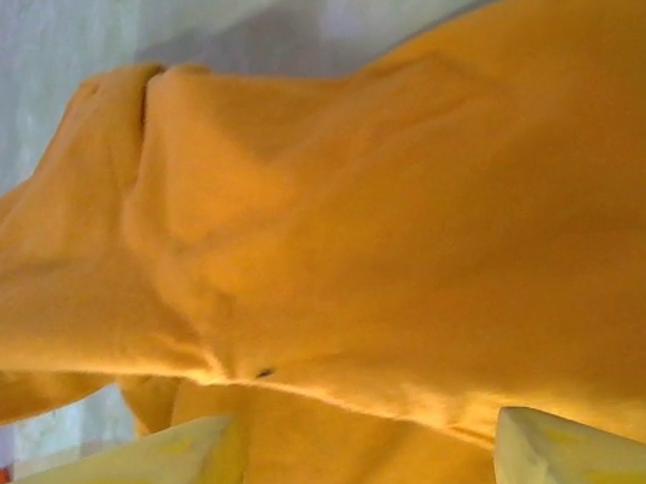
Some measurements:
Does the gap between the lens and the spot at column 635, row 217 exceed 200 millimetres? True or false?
false
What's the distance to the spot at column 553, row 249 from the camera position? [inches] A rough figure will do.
4
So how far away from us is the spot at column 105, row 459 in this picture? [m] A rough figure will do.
0.08
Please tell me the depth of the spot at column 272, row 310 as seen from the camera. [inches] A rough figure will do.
5
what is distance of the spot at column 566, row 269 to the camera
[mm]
111
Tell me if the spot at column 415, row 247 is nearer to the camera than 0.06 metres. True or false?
false
